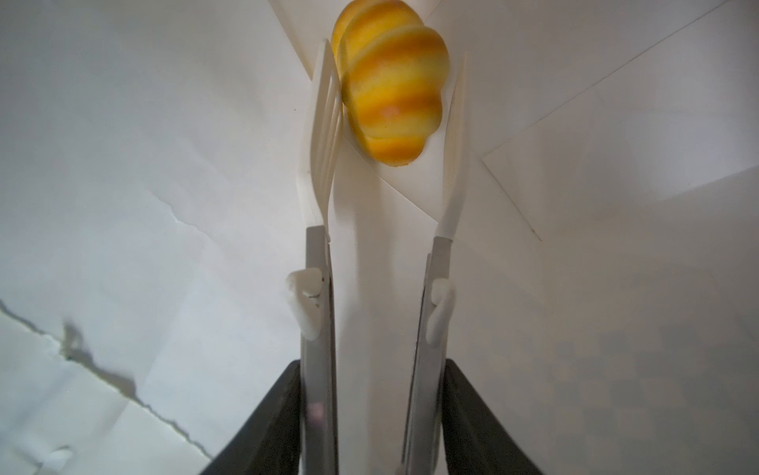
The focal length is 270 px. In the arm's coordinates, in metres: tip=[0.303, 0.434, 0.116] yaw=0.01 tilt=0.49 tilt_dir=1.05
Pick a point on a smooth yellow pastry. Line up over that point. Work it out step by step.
Smooth yellow pastry: pixel (391, 53)
Going straight down, the gripper lands at: (334, 296)
Error right in the image: about 0.020 m
Error up in the image: about 0.126 m
Image right, in the arm's axes = (cos(yaw), sin(yaw)) = (cos(0.01), sin(0.01)) = (1.000, 0.010)
Image up, in the arm's axes = (-sin(yaw), cos(yaw)) = (-0.010, 1.000)
Move = error right * image right + error up * image up = 0.020 * (1.000, 0.010) + 0.126 * (-0.010, 1.000) = (0.019, 0.126) m
New position = tip + move = (0.303, 0.434) + (0.019, 0.126) = (0.322, 0.560) m
Distance to move = sqrt(0.019^2 + 0.126^2) = 0.127 m
Lined up to begin with (within 0.02 m)? 0.127 >= 0.02, so no
